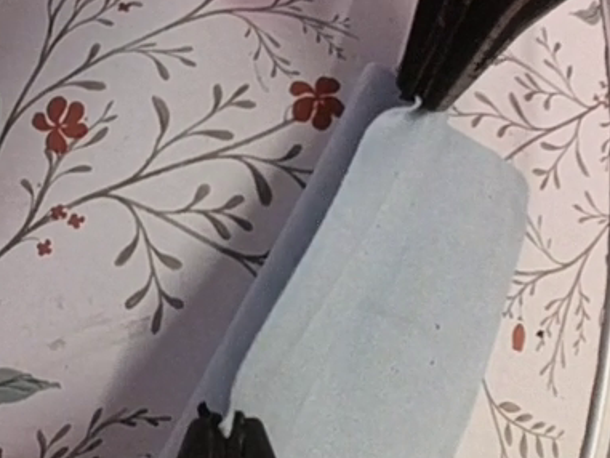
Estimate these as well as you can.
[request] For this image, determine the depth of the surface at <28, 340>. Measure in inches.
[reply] 5 inches
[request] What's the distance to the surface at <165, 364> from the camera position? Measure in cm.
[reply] 13 centimeters
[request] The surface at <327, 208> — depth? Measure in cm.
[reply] 15 centimeters
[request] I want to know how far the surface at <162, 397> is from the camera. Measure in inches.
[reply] 5 inches
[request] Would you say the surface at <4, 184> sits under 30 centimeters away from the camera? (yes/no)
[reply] yes
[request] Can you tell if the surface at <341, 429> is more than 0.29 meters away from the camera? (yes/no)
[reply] no
